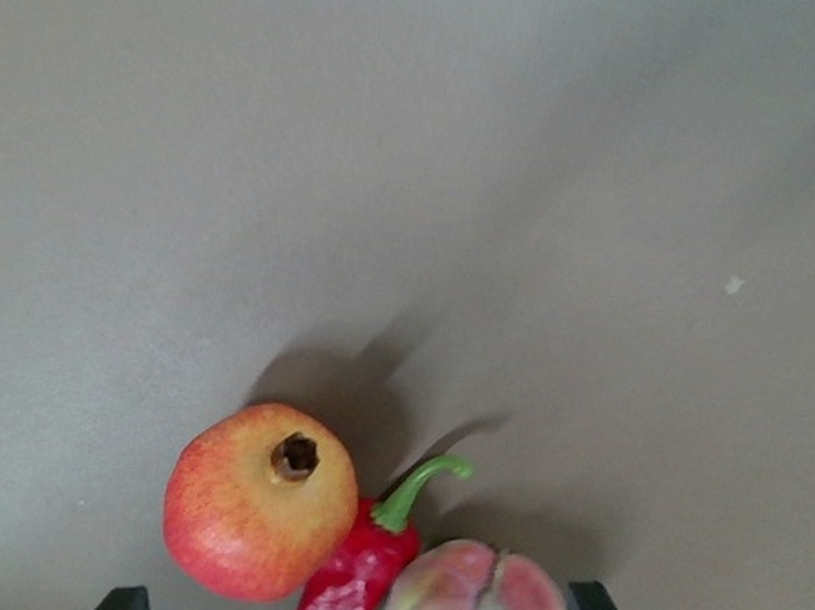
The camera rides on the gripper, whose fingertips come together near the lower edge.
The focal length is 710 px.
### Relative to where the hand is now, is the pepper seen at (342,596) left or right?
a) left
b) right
a

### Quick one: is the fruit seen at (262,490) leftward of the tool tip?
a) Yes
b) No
a

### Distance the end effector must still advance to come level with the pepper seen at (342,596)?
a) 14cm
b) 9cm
a

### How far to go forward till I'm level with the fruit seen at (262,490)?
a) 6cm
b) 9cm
b

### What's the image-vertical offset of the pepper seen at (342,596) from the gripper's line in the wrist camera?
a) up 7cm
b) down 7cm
b

